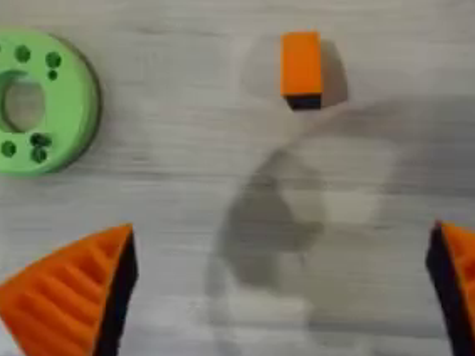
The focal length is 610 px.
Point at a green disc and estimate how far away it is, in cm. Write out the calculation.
Pixel: (10, 54)
Endpoints: (23, 29), (23, 173)
Apparent size = 173 − 29 = 144 px
Physical size ≈ 8.6 cm
Distance = focal length × physical size / apparent size = 610 × 8.6 / 144 = 36.4 cm
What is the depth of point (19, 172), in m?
0.374
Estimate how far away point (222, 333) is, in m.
0.391
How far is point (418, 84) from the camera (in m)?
0.371
